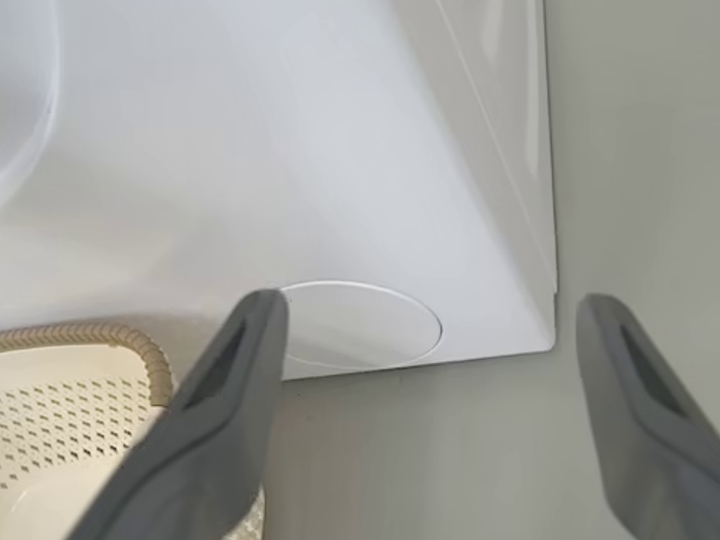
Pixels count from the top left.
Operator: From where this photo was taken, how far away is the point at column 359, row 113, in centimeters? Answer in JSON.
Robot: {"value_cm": 27.1}
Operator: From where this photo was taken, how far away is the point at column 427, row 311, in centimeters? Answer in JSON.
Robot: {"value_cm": 40.5}
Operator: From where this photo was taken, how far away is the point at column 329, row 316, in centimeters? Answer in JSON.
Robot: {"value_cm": 41.8}
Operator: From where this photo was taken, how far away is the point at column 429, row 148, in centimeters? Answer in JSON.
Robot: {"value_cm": 28.4}
